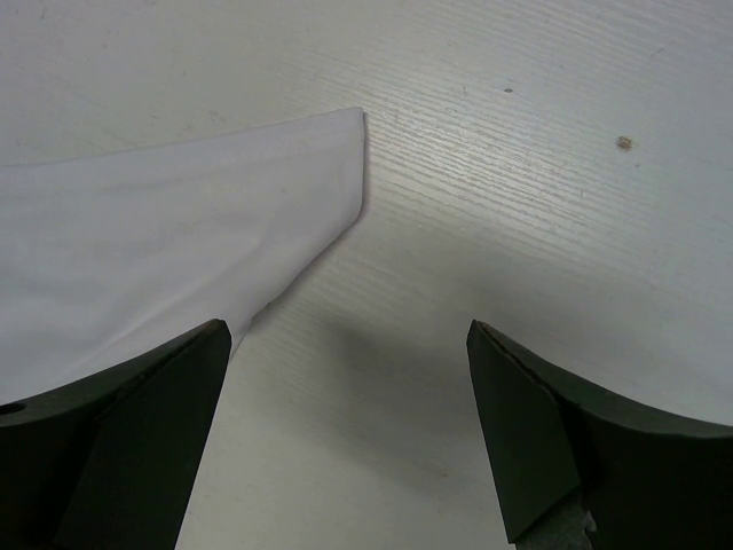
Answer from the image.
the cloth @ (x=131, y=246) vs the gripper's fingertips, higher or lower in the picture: Higher
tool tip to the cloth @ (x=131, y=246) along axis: 9.2 centimeters
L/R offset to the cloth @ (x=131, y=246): Left 12.8 centimeters
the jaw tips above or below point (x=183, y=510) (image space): Above
